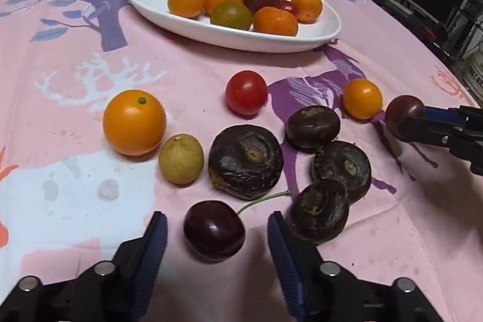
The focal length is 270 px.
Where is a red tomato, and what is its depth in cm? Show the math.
Position in the image: (247, 90)
Edges: (230, 109), (261, 77)
Size in the image = √((261 - 230)² + (109 - 77)²) = 45 px
True size ≈ 3.1 cm
Distance from the camera = focal length × true size / size in the image = 270 × 3.1 / 45 = 18.6 cm
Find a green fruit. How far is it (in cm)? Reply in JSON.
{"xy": [233, 14], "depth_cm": 20.9}
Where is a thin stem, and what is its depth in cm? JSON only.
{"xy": [285, 193], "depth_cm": 15.6}
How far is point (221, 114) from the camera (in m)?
0.185
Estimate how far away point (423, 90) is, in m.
0.272
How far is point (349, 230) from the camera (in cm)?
14.3
